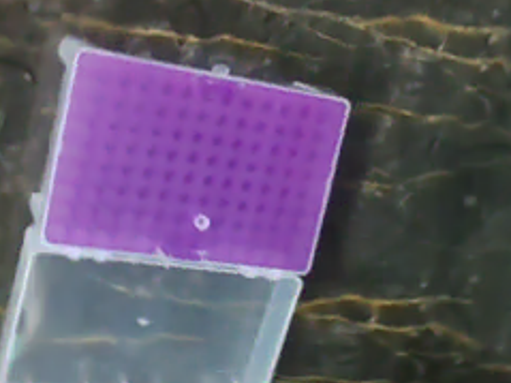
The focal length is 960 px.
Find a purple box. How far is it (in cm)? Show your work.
Location: (195, 155)
Endpoints: (54, 142), (327, 195)
Span in pixels = √((327 - 54)² + (195 - 142)²) = 278 px
True span ≈ 12.1 cm
Depth = focal length × true span / span in pixels = 960 × 12.1 / 278 = 41.8 cm
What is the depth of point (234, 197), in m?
0.415
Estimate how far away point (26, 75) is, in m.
0.418
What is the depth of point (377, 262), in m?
0.497
